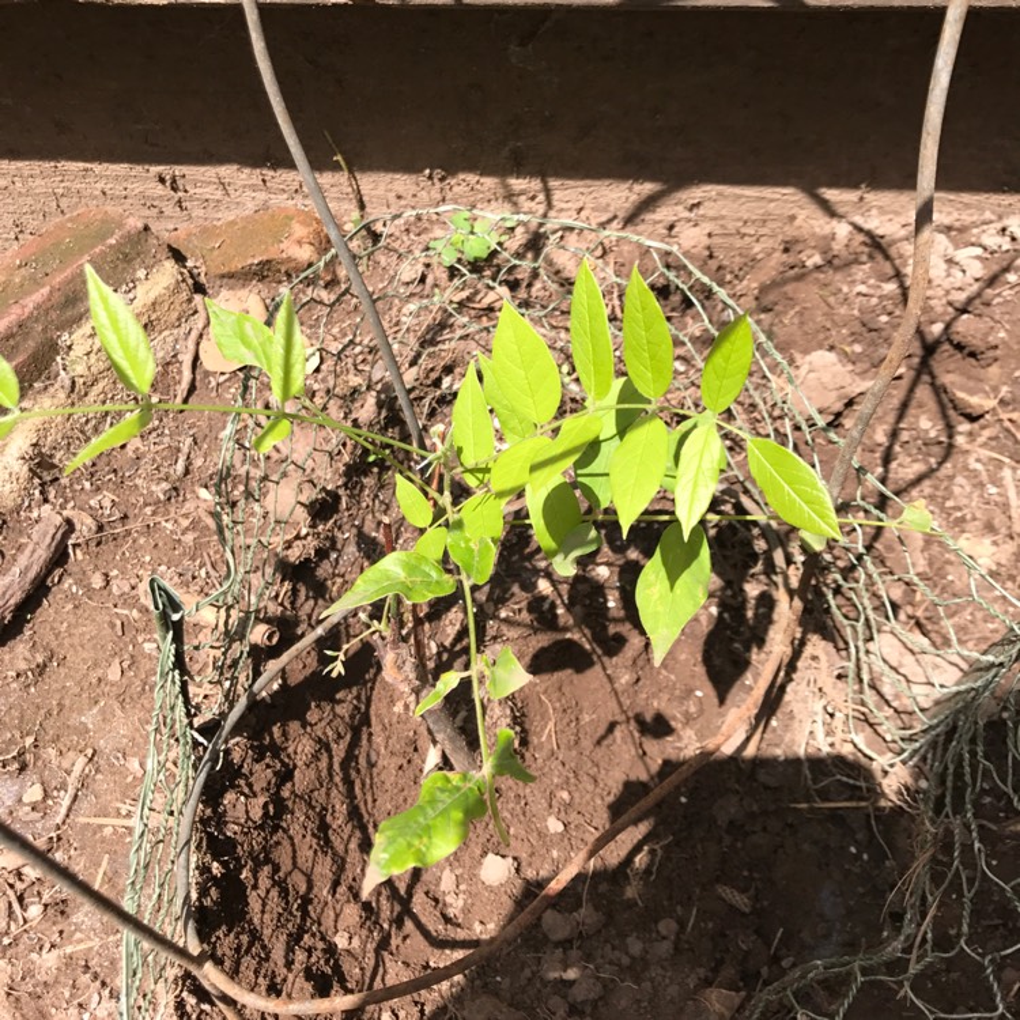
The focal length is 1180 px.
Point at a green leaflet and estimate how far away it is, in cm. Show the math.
Pixel: (672, 586)
Opposite edges: (656, 664), (695, 525)
Span in the image = sqrt((695 - 656)**2 + (664 - 525)**2) = 144 px
Physical span ~ 7.0 cm
Distance = focal length * physical span / span in the image = 1180 * 7.0 / 144 = 57.4 cm
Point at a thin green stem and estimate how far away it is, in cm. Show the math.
Pixel: (475, 668)
Opposite edges: (461, 570), (486, 774)
Span in the image = sqrt((486 - 461)**2 + (774 - 570)**2) = 206 px
Physical span ~ 9.9 cm
Distance = focal length * physical span / span in the image = 1180 * 9.9 / 206 = 56.7 cm
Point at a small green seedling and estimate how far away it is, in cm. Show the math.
Pixel: (469, 238)
Opposite edges: (434, 250), (501, 227)
Span in the image = sqrt((501 - 434)**2 + (250 - 227)**2) = 71 px
Physical span ~ 4.9 cm
Distance = focal length * physical span / span in the image = 1180 * 4.9 / 71 = 81.4 cm
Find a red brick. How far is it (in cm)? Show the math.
Pixel: (256, 244)
Opposite edges: (174, 246), (328, 240)
Span in the image = sqrt((328 - 174)**2 + (246 - 240)**2) = 154 px
Physical span ~ 11.1 cm
Distance = focal length * physical span / span in the image = 1180 * 11.1 / 154 = 85.1 cm
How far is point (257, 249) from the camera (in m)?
0.845
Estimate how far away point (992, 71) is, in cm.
71.4
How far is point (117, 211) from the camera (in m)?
0.868
